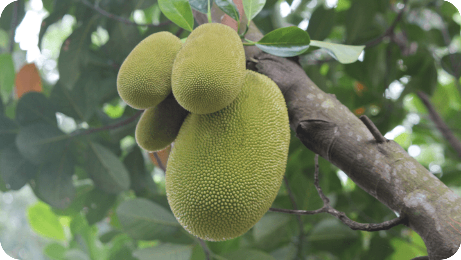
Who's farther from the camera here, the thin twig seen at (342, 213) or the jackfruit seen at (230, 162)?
thin twig

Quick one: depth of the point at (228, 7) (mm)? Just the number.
792

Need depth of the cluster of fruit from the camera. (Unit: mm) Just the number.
705

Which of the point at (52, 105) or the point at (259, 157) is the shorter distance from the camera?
point at (259, 157)

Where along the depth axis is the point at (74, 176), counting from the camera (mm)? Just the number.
1093

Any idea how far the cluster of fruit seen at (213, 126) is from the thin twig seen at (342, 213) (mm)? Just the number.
324

